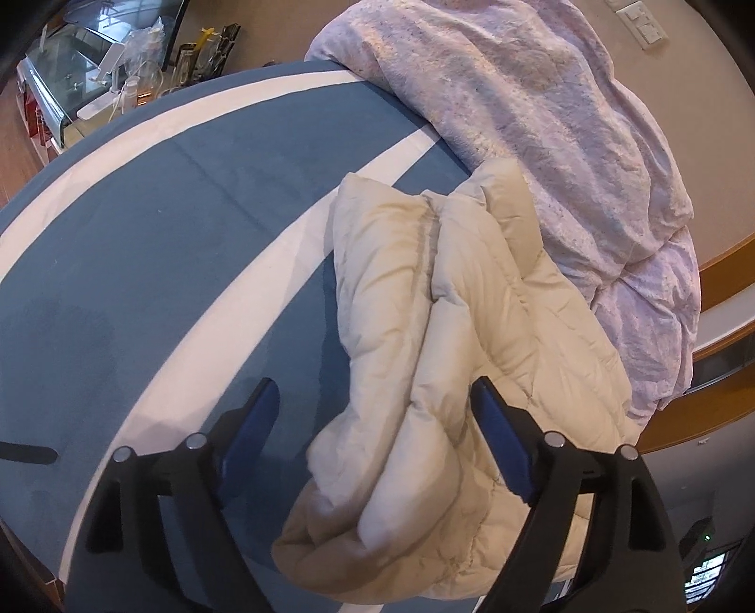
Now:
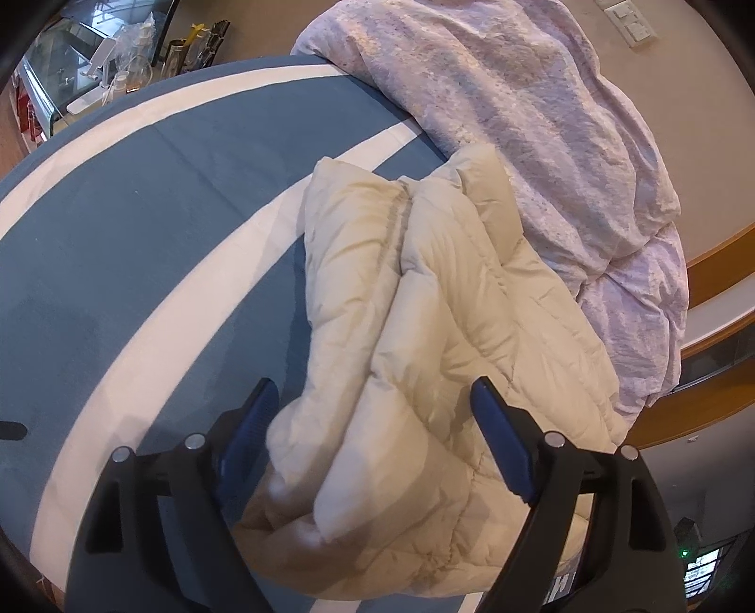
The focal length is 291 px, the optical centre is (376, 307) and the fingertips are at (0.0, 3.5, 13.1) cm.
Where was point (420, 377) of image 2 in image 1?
[454, 405]
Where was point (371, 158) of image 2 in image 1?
[393, 169]
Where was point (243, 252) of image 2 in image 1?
[273, 272]
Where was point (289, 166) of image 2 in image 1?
[314, 179]
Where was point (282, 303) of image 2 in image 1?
[313, 323]
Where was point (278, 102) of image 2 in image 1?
[297, 112]
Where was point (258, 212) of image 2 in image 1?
[286, 230]
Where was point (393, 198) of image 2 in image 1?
[419, 217]
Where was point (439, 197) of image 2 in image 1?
[466, 218]
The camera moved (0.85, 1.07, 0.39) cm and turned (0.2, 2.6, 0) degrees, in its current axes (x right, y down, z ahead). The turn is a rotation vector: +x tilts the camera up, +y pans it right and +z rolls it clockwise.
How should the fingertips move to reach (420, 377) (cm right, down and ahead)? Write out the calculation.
In image 1: (454, 405)
Lens distortion: too large to triangulate
Depth by eye ~ 8.9 cm
Right of the camera = (x - centre x) * depth / focal length = (420 - 376) * 8.9 / 291 = 1.3 cm
Down from the camera = (y - centre y) * depth / focal length = (377 - 307) * 8.9 / 291 = 2.1 cm
From the fingertips = (right, down, depth) - fingertips = (1.3, 2.1, 8.9) - (0.0, 3.5, 13.1) = (1.3, -1.4, -4.2) cm
Would closing now pinch that exact spot? no
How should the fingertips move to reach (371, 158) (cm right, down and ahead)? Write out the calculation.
In image 1: (393, 169)
Lens distortion: too large to triangulate
Depth by eye ~ 24.0 cm
Right of the camera ~ -0.4 cm
Down from the camera ~ -13.5 cm
From the fingertips = (right, down, depth) - fingertips = (-0.4, -13.5, 24.0) - (0.0, 3.5, 13.1) = (-0.4, -17.0, 10.9) cm
Would closing now pinch that exact spot? no
